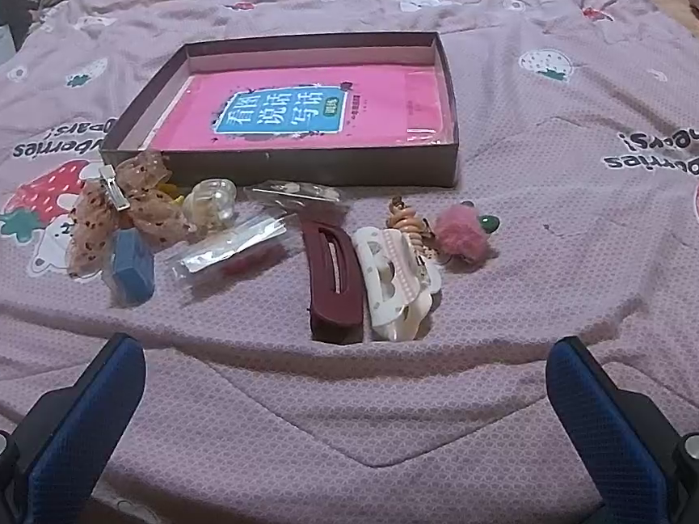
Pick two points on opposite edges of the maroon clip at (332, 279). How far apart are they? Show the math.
Real size: about 3.0 cm
Opposite edges: (310, 282), (361, 277)
Size in the image = sqrt((361 - 310)^2 + (282 - 277)^2) = 51 px
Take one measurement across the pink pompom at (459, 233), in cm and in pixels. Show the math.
Real size: about 3.8 cm
Opposite edges: (448, 208), (472, 263)
Size in the image = sqrt((472 - 448)^2 + (263 - 208)^2) = 60 px
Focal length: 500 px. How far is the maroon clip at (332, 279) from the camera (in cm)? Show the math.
Distance = focal length * real size / size in the image = 500 * 3.0 / 51 = 29.4 cm
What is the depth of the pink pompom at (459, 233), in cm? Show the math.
Distance = focal length * real size / size in the image = 500 * 3.8 / 60 = 31.7 cm
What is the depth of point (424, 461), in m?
0.220
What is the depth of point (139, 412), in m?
0.247
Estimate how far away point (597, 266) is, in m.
0.290
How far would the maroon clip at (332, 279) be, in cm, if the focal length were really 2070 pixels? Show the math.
Distance = focal length * real size / size in the image = 2070 * 3.0 / 51 = 121.8 cm
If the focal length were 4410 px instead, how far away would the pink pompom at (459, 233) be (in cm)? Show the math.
Distance = focal length * real size / size in the image = 4410 * 3.8 / 60 = 279.3 cm
